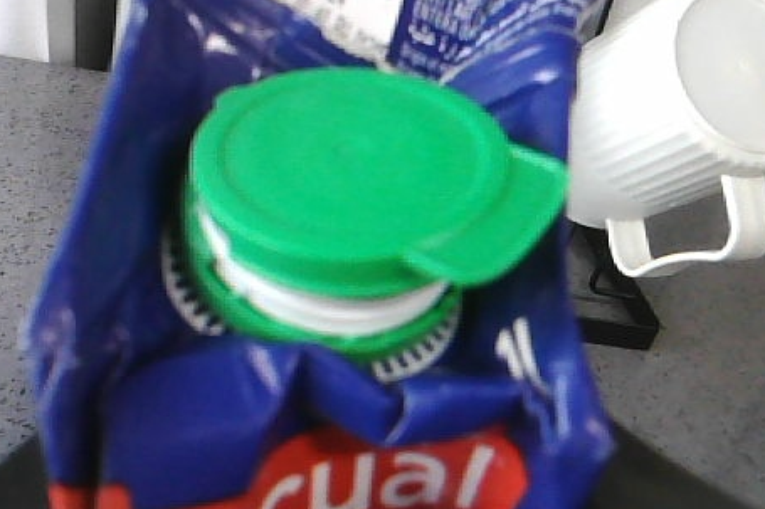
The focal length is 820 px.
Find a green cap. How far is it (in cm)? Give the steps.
Position in the image: (348, 180)
Endpoints: (190, 182), (565, 182)
Apparent size = 565 − 190 = 375 px
True size ≈ 3.2 cm
Distance from the camera = focal length × true size / apparent size = 820 × 3.2 / 375 = 7.0 cm
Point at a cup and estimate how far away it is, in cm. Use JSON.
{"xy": [703, 93], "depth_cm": 29.0}
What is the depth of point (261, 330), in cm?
6.7
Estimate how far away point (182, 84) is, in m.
0.077
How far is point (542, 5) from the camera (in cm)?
8.5
